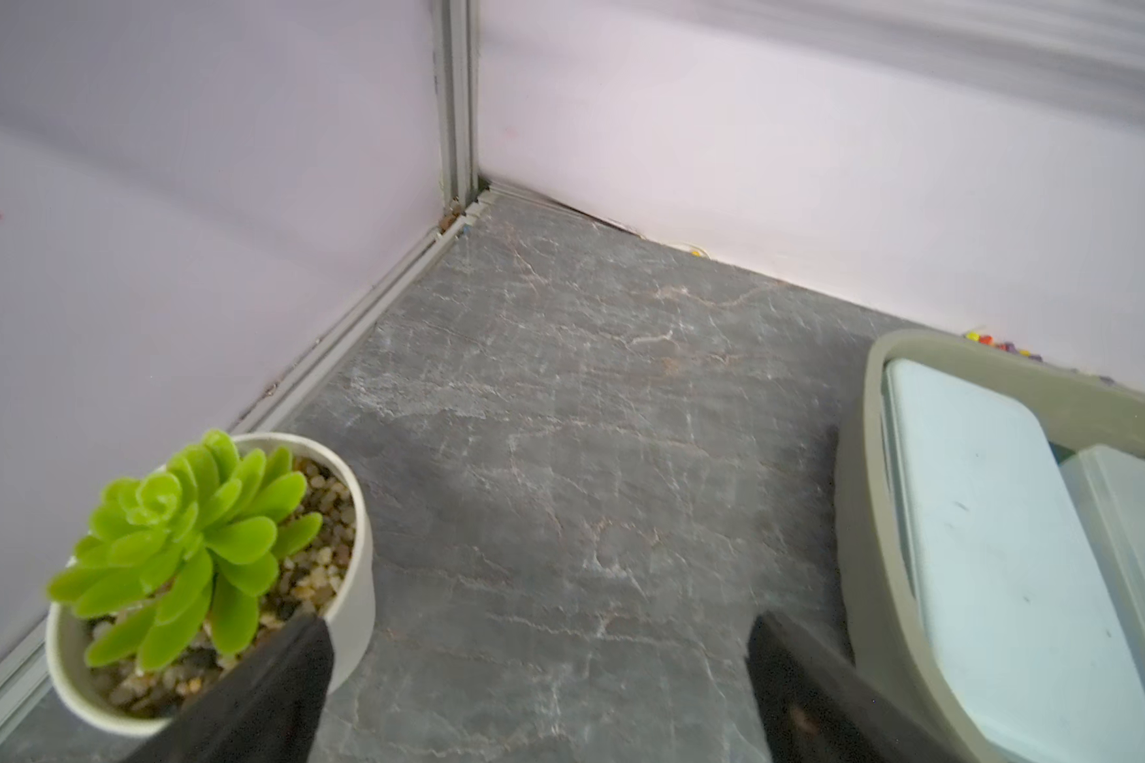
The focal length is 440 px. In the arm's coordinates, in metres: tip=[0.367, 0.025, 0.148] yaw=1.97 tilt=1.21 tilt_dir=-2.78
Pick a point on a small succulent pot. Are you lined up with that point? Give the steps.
Small succulent pot: at (354, 583)
Spot straight below the gripper: (501, 728)
Error right in the image ≈ -0.054 m
Error up in the image ≈ 0.028 m
Image right, in the arm's axes = (cos(yaw), sin(yaw)) = (cos(1.97), sin(1.97)) = (-0.389, 0.921)
Image up, in the arm's axes = (-sin(yaw), cos(yaw)) = (-0.921, -0.389)
Move = error right * image right + error up * image up = -0.054 * (-0.389, 0.921) + 0.028 * (-0.921, -0.389) = (-0.005, -0.061) m
Target = tip + move = (0.367, 0.025) + (-0.005, -0.061) = (0.362, -0.036) m
Distance to move = sqrt((-0.005)^2 + (-0.061)^2) = 0.061 m
Lined up (within 0.02 m)? 0.061 >= 0.02, so no
